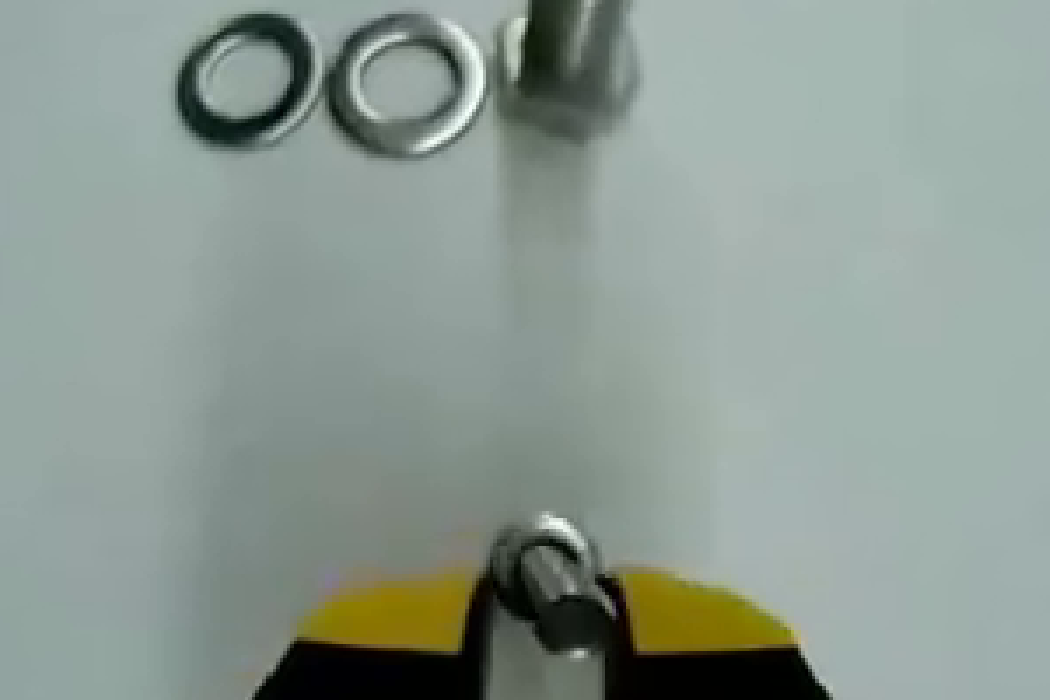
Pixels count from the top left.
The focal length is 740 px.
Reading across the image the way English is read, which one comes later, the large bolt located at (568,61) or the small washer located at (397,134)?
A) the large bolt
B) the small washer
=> A) the large bolt
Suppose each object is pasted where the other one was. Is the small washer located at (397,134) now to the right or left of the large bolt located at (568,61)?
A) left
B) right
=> B) right
